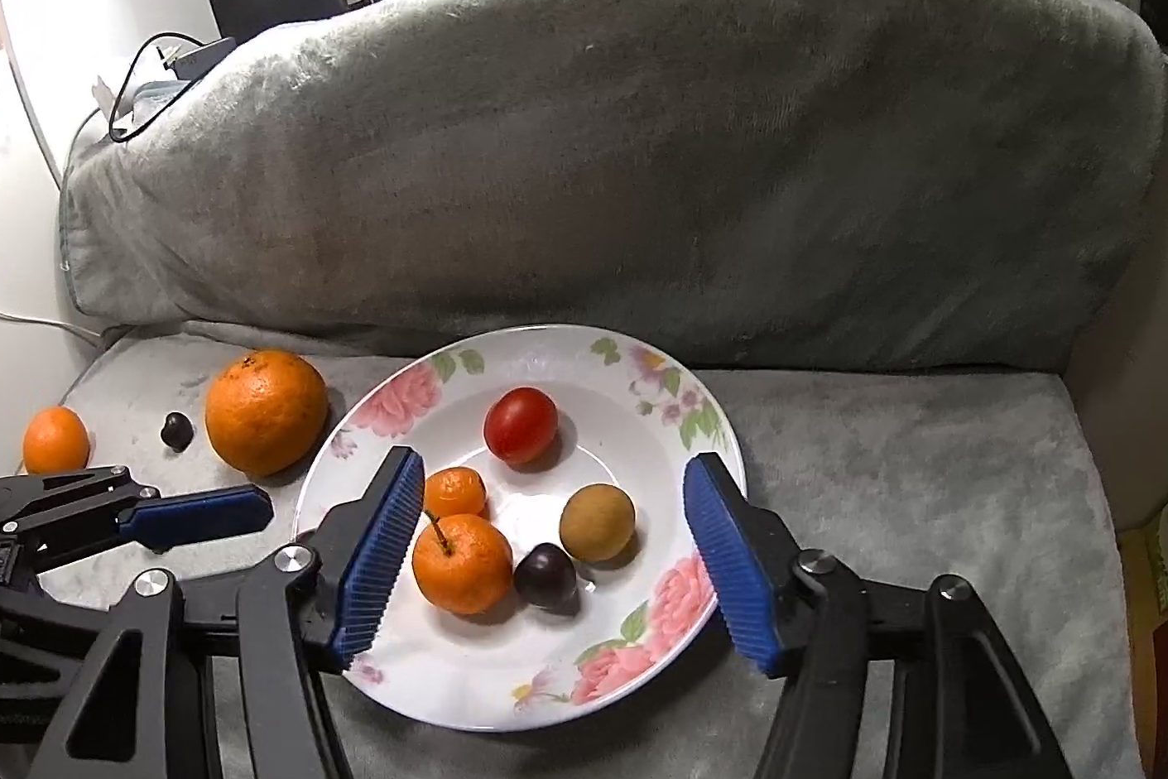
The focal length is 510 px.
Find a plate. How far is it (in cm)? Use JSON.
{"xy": [511, 667], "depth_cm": 14.1}
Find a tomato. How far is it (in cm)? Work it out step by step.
Position in the image: (521, 420)
Edges: (493, 453), (549, 397)
Apparent size = √((549 − 493)² + (453 − 397)²) = 79 px
True size ≈ 3.3 cm
Depth = focal length × true size / apparent size = 510 × 3.3 / 79 = 21.3 cm
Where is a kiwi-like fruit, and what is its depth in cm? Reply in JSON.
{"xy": [598, 514], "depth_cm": 16.9}
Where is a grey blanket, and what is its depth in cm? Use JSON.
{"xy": [742, 151], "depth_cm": 17.3}
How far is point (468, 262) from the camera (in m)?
0.238
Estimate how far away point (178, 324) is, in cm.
39.6
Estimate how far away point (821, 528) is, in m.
0.165
